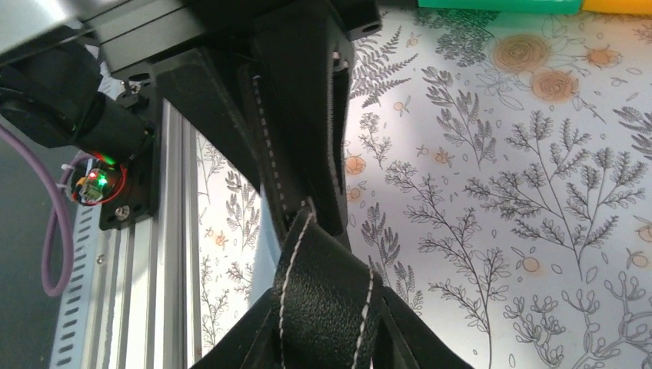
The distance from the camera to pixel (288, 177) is 4 inches.
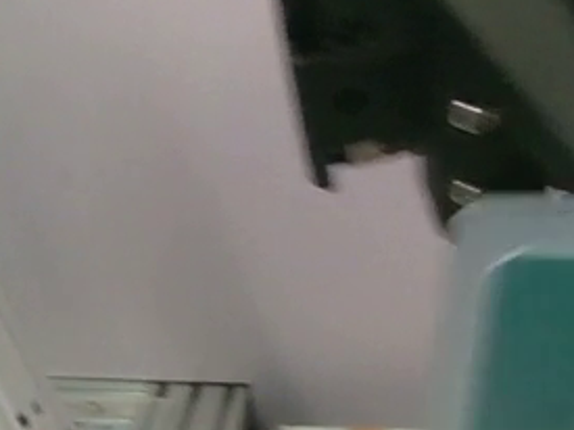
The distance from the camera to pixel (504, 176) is 7 inches.
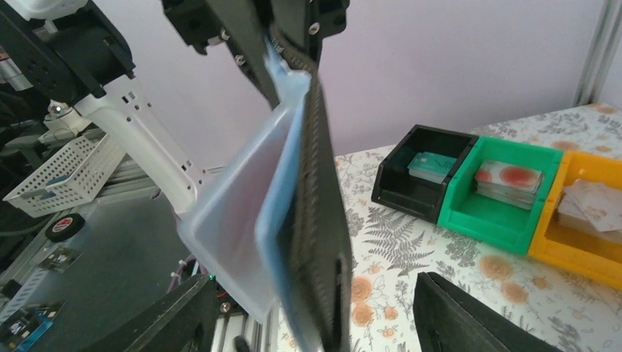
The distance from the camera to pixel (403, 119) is 29 inches.
